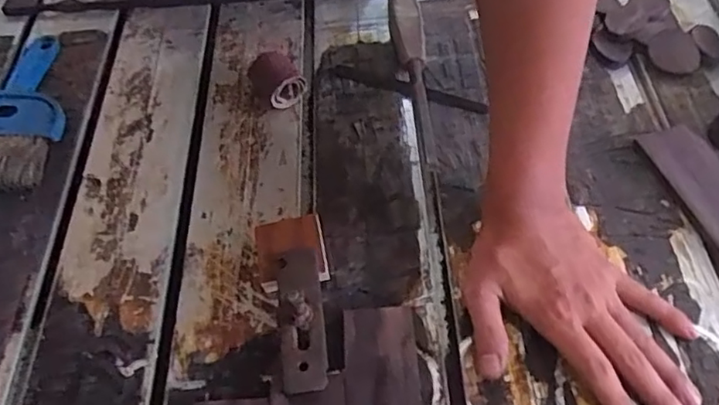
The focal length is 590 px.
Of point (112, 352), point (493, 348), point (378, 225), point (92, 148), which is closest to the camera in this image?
point (493, 348)

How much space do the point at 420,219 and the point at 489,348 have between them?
12.6cm

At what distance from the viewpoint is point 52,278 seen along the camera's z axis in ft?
1.502

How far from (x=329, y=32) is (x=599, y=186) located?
30.1 centimetres

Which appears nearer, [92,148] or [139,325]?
[139,325]

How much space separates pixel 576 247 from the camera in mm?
406

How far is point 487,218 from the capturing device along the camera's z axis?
0.422 metres

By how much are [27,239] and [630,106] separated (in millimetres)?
513

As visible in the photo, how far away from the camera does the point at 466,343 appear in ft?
1.332

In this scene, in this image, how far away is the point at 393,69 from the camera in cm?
55.8

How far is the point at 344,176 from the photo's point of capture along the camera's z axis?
19.53 inches

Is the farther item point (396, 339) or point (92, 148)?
point (92, 148)

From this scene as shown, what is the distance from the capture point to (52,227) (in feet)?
1.591

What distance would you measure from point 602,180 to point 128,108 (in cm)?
42.4

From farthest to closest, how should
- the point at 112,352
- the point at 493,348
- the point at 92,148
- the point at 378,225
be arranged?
the point at 92,148 > the point at 378,225 > the point at 112,352 > the point at 493,348

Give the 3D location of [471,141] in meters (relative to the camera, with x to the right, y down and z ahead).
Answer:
(0.095, -0.051, 0.504)

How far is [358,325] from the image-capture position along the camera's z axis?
40.9cm

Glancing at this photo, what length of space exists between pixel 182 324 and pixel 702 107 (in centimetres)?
46.2

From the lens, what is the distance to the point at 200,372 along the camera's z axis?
40.7 cm

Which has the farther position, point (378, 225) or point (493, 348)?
point (378, 225)

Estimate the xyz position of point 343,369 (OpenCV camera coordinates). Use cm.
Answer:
(-1.0, 11.0, 39.1)

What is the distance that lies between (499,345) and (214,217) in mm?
242

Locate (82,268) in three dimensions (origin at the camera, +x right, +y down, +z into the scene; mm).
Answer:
(-214, 51, 460)
